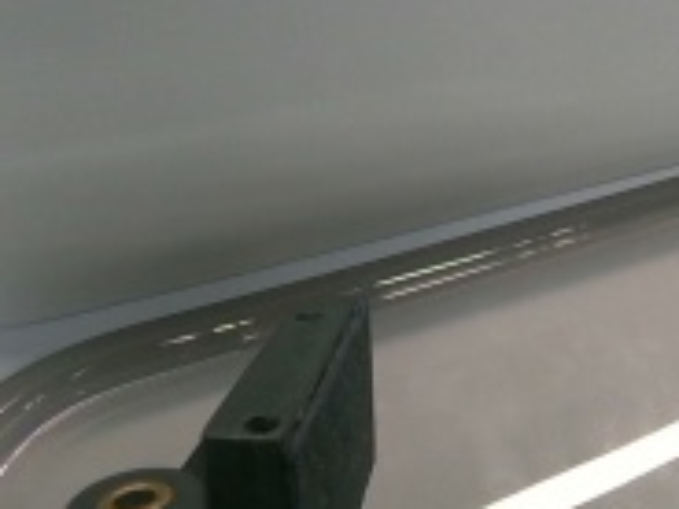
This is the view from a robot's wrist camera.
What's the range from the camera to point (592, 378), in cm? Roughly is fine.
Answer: About 16 centimetres.
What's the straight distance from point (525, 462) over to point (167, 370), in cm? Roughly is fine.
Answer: About 7 centimetres.
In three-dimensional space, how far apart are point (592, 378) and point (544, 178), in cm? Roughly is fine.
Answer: About 5 centimetres.
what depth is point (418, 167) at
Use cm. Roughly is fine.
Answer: About 16 centimetres.
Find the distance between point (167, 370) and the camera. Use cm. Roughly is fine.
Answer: About 16 centimetres.
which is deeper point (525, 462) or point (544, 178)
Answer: Point (544, 178).
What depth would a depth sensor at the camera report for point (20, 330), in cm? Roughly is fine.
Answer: About 16 centimetres.
